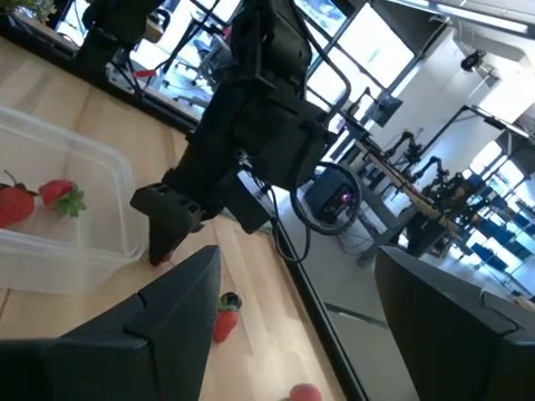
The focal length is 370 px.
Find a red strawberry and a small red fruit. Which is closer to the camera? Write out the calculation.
Red strawberry: at (60, 193), depth: about 35.8 cm
Small red fruit: at (16, 202), depth: about 31.0 cm
Depths: 31.0 < 35.8
Answer: small red fruit
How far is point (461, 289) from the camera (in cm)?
7.7
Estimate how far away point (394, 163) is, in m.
3.712
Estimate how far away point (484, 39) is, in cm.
413.8
